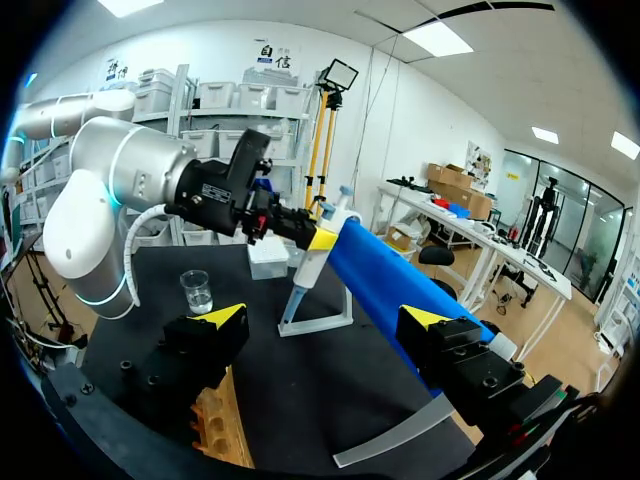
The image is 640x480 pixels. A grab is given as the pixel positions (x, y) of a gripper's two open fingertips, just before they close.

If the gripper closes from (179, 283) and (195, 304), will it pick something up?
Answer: Yes

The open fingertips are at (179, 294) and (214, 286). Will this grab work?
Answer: Yes

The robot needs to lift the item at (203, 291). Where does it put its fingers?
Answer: [[179, 292], [214, 284]]

